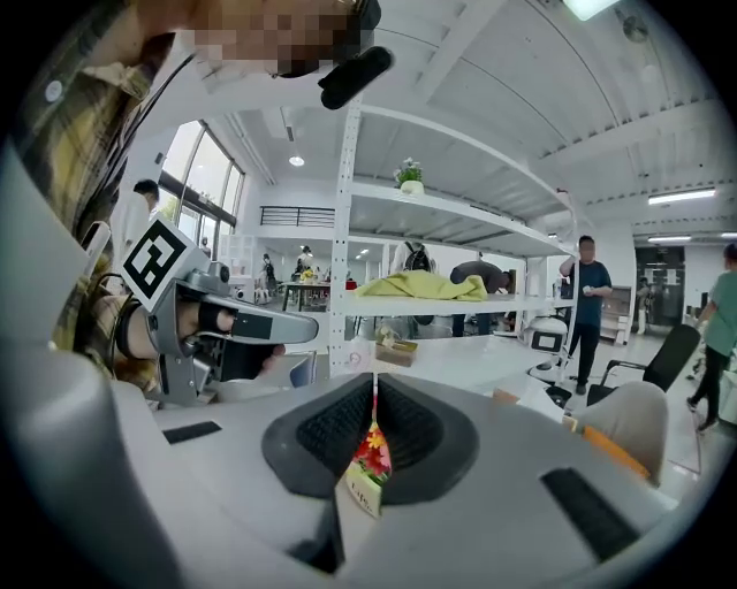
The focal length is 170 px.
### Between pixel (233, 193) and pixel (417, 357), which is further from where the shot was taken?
Pixel (233, 193)

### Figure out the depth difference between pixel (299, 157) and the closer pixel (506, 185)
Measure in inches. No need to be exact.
About 153 in

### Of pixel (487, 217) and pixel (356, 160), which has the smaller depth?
Pixel (487, 217)

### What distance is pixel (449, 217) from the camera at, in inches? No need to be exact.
About 30 in

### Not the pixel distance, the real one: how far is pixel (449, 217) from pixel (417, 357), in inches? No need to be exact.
About 32 in

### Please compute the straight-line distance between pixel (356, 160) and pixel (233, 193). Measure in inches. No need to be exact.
About 260 in

